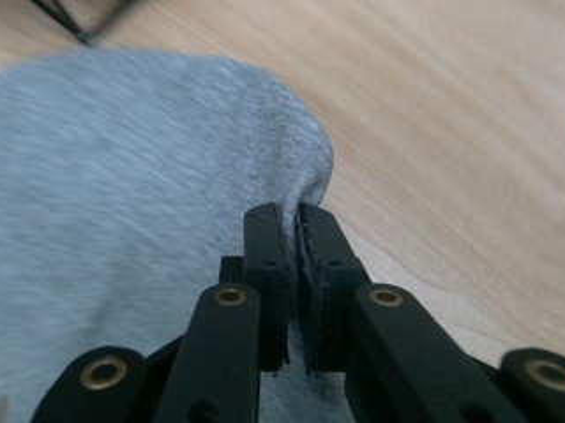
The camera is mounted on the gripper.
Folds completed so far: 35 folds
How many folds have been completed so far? 35 folds
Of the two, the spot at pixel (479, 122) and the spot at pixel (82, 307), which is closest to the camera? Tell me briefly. The spot at pixel (82, 307) is nearer the lens.
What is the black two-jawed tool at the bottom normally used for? It is normally used for gripping and holding things.
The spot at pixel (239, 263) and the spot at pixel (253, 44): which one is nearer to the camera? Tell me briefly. The spot at pixel (239, 263) is closer.
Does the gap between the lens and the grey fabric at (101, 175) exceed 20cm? nope
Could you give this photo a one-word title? Grasp
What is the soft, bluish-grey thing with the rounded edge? It is a piece of cloth.
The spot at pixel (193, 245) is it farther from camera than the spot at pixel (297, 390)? yep
